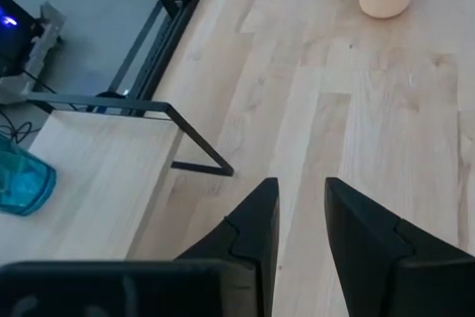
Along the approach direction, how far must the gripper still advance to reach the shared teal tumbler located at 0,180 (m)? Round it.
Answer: Around 0.17 m.
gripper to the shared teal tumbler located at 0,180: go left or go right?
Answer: Left.
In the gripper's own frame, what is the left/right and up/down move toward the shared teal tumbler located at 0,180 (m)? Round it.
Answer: Left: 0.26 m / down: 0.09 m.
